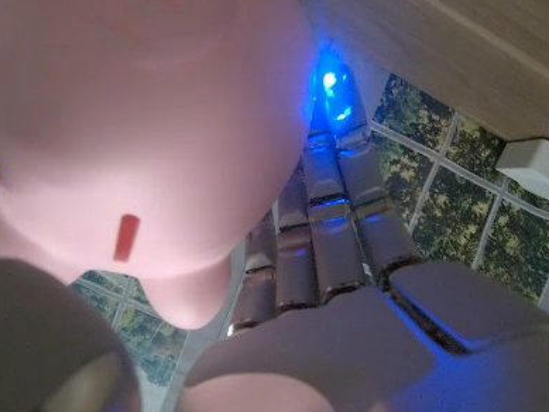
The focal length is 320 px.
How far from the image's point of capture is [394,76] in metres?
0.504

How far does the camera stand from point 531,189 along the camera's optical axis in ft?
1.666

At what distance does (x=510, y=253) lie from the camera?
0.518 metres

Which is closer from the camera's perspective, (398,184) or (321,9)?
(321,9)

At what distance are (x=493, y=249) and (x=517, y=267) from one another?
51 mm

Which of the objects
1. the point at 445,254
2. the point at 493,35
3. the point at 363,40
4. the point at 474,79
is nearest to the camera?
the point at 493,35

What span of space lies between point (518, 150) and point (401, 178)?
0.174 meters

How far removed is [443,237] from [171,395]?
0.514 meters

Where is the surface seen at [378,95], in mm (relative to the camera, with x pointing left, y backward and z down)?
(-164, -504, -157)

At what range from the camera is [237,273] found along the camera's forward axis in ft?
1.661

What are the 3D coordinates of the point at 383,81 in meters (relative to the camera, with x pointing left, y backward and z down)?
(-0.170, -0.504, -0.176)

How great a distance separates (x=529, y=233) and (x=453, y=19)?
37.6 cm

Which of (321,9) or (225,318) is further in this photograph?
(225,318)

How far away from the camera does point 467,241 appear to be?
516 millimetres

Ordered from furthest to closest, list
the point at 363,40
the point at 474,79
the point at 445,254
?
the point at 445,254
the point at 363,40
the point at 474,79

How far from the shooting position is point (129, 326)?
50.8cm

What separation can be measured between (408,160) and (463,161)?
9.3 centimetres

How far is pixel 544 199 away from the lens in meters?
0.524

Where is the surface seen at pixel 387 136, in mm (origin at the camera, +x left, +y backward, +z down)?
(-179, -505, -99)

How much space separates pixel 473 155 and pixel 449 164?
0.138 feet

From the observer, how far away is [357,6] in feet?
1.304

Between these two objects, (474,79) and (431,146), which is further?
(431,146)

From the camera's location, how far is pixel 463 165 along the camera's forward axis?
0.514 m
